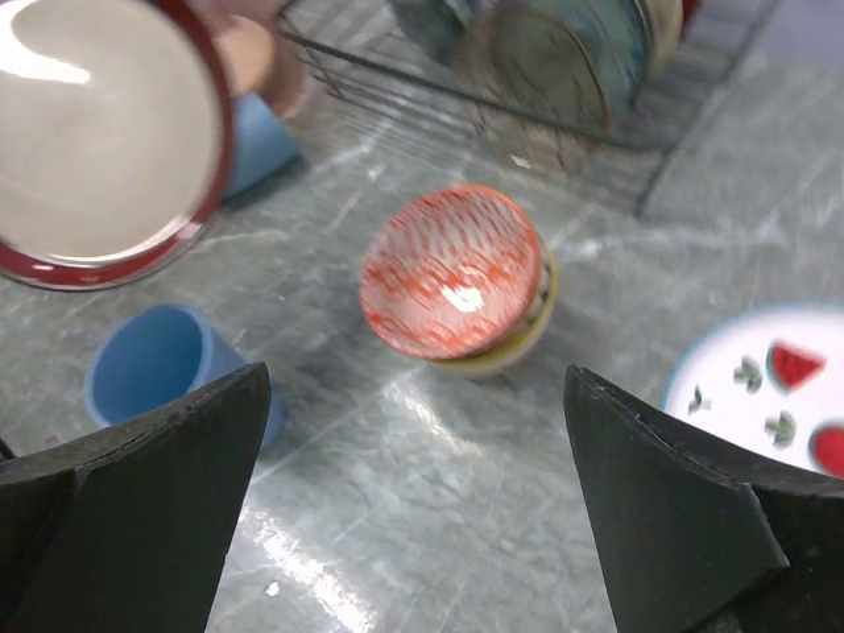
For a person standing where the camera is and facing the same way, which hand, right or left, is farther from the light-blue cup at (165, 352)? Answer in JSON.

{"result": "right"}

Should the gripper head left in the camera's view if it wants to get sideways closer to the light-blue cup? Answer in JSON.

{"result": "yes"}

